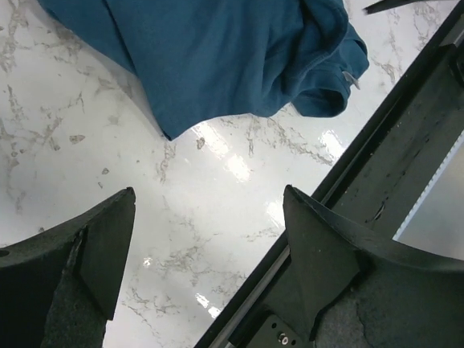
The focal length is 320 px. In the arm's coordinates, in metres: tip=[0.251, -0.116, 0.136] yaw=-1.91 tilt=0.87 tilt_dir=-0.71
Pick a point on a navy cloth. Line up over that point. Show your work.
Navy cloth: pixel (220, 38)
Spot straight below the gripper: (149, 166)
Gap right in the picture ≈ 0.048 m
Gap up in the picture ≈ 0.101 m
Picture right, in the arm's axes = (cos(yaw), sin(yaw)) = (cos(-1.91), sin(-1.91)) = (-0.333, -0.943)
Picture up, in the arm's axes = (-sin(yaw), cos(yaw)) = (0.943, -0.333)
Move = gap right · picture right + gap up · picture up = 0.048 · (-0.333, -0.943) + 0.101 · (0.943, -0.333) = (0.079, -0.079) m
Target = tip + move = (0.251, -0.116) + (0.079, -0.079) = (0.330, -0.195) m
Distance to move = √(0.079² + (-0.079)²) = 0.112 m
Lined up to begin with (within 0.02 m)? 0.112 ≥ 0.02, so no
